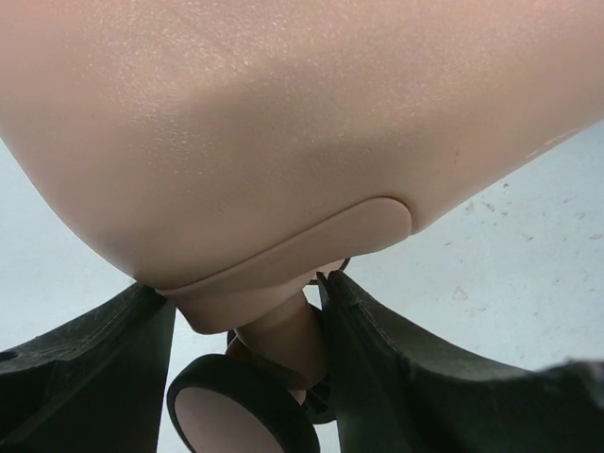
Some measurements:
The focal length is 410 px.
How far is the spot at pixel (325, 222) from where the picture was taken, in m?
0.104 m.
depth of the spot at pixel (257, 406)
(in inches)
4.8 in.
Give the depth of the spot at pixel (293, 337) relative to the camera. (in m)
0.128 m.
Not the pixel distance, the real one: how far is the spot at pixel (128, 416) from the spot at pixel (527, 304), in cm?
35.4 cm.
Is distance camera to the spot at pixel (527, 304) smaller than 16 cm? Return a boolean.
False
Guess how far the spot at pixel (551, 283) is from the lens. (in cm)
36.1 cm.
